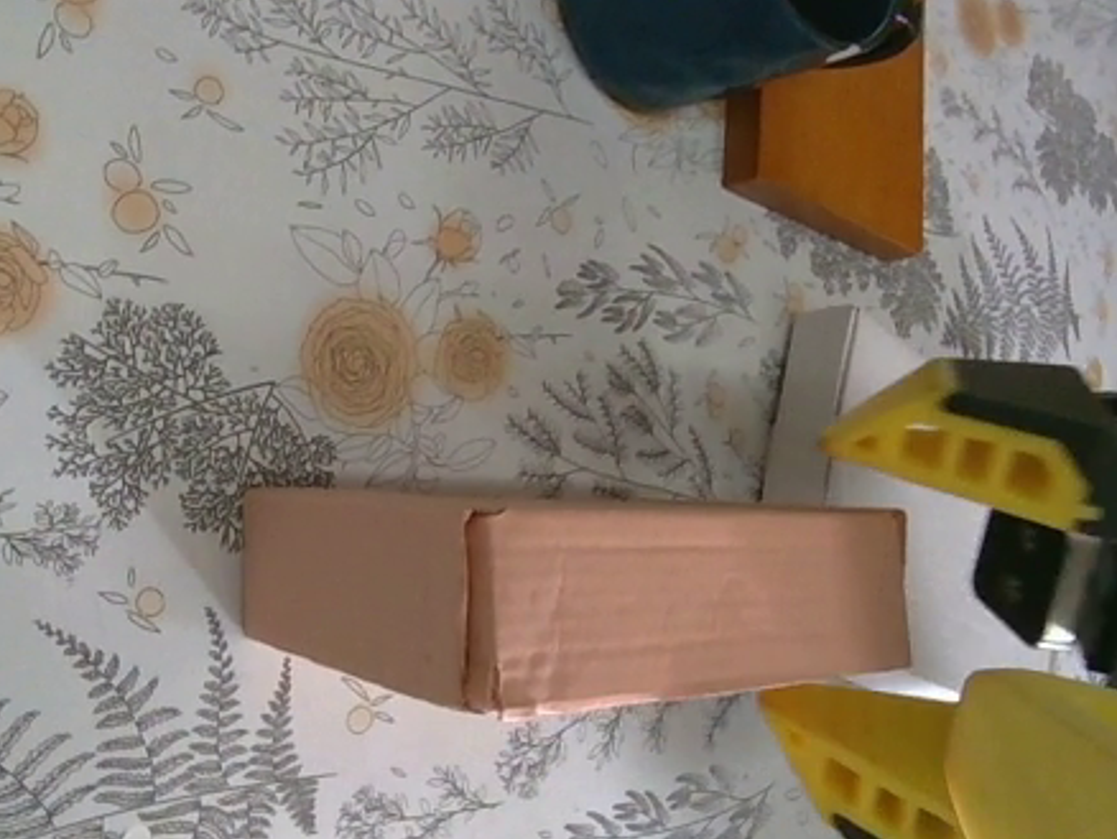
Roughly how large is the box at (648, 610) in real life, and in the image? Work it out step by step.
Physical size ≈ 17.6 cm
Endpoints: (244, 595), (904, 621)
Size in the image = √((904 - 244)² + (621 - 595)²) = 661 px
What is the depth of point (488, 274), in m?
0.33
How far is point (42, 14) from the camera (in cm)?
25.4
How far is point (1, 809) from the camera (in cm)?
23.2
